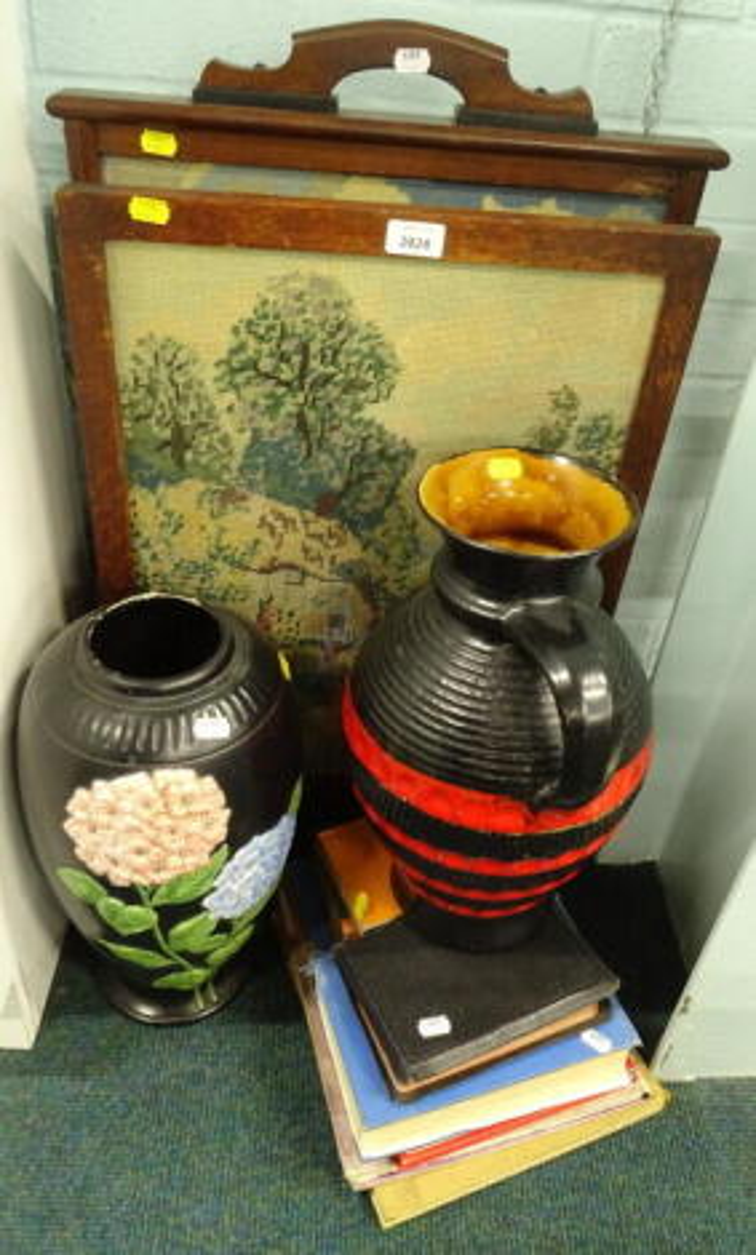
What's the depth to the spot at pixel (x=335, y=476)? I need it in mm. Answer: 1154 mm
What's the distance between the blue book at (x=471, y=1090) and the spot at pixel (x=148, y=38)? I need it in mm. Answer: 875 mm
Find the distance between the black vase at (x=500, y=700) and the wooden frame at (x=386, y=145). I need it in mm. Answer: 422 mm
